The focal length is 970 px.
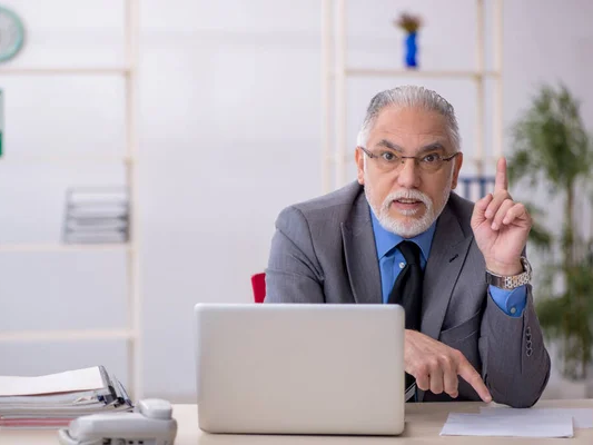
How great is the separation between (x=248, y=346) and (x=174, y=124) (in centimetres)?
384

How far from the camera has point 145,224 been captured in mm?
5370

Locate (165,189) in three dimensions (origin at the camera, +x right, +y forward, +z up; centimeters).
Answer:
(-73, 538, 18)

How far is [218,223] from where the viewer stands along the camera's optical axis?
5.42 meters

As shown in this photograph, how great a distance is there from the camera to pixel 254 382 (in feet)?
5.49

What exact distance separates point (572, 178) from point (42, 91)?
284 centimetres

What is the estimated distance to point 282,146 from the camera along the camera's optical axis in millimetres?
5468

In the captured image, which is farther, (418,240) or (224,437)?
(418,240)

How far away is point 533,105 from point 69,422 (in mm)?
4178

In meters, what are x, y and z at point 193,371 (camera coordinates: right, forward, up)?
(-0.58, 5.45, -0.84)

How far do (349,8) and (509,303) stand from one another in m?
3.58

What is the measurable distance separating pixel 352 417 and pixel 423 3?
4182 millimetres

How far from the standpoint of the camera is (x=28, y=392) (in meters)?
1.81

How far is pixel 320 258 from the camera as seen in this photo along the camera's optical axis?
2401 mm

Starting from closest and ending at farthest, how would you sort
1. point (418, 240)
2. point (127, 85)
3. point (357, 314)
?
point (357, 314), point (418, 240), point (127, 85)

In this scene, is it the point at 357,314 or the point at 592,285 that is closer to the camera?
the point at 357,314

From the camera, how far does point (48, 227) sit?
5286 mm

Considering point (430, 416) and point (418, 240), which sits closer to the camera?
point (430, 416)

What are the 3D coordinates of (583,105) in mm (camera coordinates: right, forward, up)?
(1650, 5585, 675)

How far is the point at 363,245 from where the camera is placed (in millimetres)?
2443

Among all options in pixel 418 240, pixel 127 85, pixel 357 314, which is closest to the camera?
pixel 357 314

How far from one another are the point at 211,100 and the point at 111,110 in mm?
555

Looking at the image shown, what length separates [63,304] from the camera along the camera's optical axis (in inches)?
209
